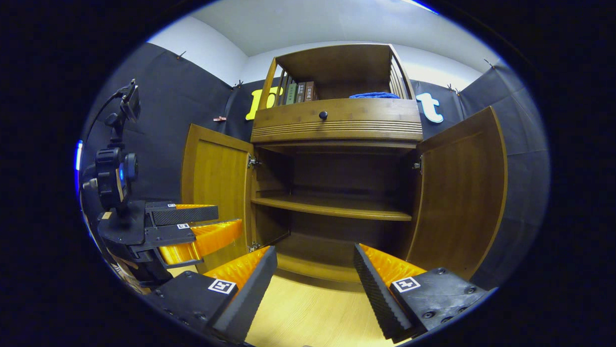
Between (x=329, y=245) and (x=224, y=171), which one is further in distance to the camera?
(x=329, y=245)

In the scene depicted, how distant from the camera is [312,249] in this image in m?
0.68

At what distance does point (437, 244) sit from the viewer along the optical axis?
7.81 inches

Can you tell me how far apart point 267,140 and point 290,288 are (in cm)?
63.6

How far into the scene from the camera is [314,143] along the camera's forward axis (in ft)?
1.53

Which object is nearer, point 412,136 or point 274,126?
point 412,136

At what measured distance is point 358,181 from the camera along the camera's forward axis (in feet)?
2.41

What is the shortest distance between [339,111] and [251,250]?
2.103 ft

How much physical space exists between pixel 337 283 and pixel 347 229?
0.34 m

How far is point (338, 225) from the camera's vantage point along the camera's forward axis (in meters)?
0.78

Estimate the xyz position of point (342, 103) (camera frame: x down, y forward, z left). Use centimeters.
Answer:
(-24.3, 43.7, -10.3)

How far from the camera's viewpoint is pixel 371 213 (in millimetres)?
428

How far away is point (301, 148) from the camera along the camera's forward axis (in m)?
0.57

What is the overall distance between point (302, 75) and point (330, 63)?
20.6 centimetres

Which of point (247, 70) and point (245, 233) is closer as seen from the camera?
point (245, 233)

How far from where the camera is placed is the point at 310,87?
74.4cm

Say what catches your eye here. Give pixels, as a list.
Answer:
- floor [312,311]
- shelf [332,206]

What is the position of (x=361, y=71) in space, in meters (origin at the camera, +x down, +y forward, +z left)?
(-0.643, 0.677, -0.291)
